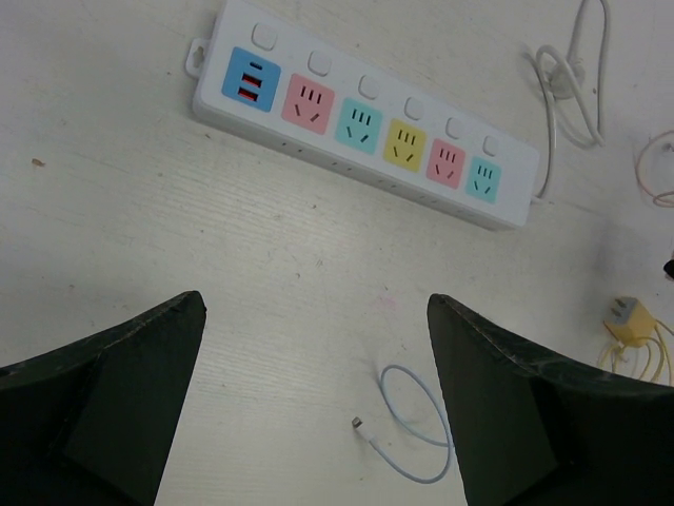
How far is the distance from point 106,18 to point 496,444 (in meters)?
0.321

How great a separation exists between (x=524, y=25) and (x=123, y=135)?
0.392 meters

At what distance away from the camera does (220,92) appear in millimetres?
268

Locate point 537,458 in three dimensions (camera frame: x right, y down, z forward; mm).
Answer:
(37, 36, 72)

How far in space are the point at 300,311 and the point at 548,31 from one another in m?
0.385

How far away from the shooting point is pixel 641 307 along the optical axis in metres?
0.463

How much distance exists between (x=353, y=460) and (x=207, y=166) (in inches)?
10.59

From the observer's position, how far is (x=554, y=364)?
0.083 m

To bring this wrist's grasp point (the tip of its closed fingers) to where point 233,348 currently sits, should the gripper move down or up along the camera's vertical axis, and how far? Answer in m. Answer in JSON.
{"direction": "down", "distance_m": 0.051}

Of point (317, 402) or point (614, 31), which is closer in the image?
point (317, 402)

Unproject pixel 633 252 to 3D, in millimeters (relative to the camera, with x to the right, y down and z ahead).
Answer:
(368, -5, 494)

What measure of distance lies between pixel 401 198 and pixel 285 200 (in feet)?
0.347

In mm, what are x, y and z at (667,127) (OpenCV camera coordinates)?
(422, -162, 510)

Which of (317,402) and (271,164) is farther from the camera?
(317,402)

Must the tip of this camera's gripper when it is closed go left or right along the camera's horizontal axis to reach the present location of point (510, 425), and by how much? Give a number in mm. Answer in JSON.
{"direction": "right", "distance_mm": 42}

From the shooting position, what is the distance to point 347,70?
302 mm

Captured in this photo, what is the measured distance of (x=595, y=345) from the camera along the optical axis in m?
0.473

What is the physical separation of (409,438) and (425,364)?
0.069 m

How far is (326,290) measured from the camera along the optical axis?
0.337m

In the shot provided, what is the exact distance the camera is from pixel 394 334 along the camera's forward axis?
365 mm

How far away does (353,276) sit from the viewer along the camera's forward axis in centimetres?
34.6

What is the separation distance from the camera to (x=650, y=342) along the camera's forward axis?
1.689 ft

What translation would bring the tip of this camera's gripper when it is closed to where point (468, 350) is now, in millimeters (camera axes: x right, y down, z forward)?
(42, 8, -41)

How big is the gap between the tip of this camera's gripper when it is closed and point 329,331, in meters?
0.195

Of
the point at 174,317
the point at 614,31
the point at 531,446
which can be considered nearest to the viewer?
the point at 531,446

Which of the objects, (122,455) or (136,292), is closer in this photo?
(122,455)

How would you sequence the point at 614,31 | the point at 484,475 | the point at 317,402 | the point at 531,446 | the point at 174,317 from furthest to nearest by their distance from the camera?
the point at 614,31 → the point at 317,402 → the point at 174,317 → the point at 484,475 → the point at 531,446
